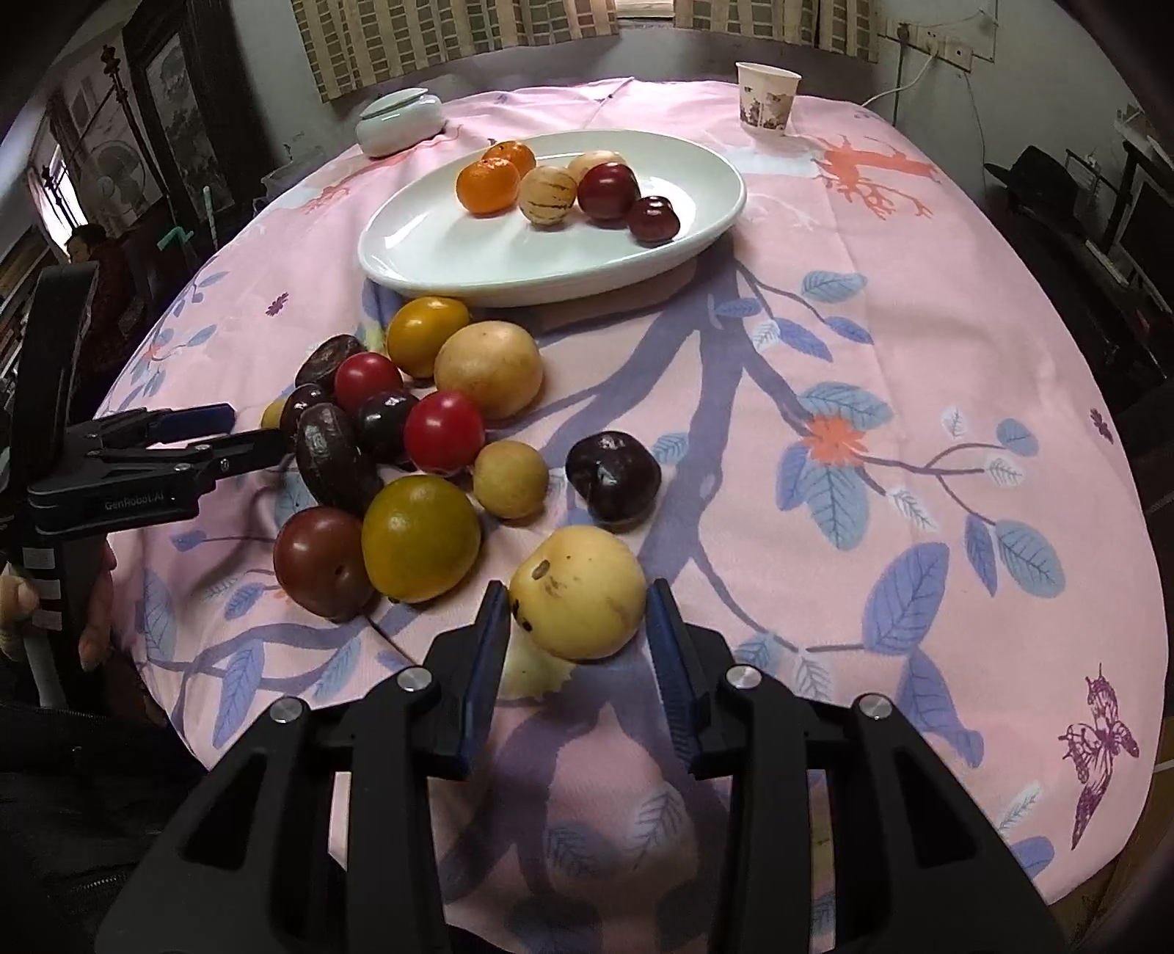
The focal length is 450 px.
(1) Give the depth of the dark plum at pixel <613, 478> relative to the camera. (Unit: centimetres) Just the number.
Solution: 14.3
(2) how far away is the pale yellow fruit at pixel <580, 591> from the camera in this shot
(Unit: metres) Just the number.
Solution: 0.109
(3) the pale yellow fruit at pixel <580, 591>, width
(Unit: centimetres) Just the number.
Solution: 3.6
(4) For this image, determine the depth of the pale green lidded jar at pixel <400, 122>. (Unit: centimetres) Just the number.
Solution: 44.6
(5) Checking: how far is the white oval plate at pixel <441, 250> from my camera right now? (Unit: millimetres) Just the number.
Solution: 265
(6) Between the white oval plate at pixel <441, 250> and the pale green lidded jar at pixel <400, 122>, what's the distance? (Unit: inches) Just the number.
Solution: 16.7
